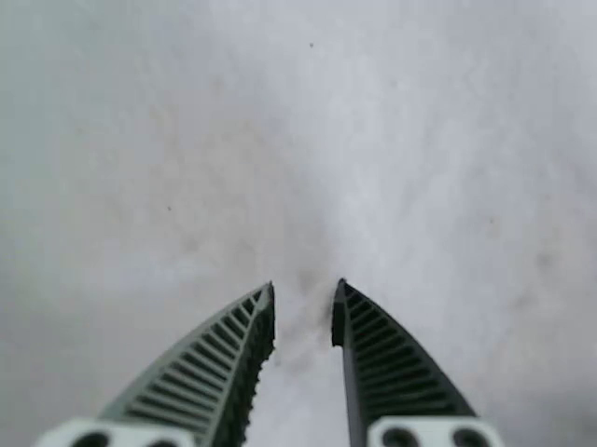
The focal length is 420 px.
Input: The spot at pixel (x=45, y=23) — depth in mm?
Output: 111
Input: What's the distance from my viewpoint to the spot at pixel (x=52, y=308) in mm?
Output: 131
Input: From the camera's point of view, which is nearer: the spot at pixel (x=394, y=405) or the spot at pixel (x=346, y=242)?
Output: spot at pixel (x=394, y=405)
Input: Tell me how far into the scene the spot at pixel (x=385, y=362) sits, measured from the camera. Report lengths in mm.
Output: 96
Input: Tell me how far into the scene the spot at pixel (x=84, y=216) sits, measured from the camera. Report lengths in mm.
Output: 124
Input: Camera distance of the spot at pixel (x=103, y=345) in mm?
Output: 134
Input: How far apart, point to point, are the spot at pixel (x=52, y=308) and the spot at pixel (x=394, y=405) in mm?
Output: 105
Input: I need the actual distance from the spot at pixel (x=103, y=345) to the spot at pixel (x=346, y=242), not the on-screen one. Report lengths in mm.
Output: 83
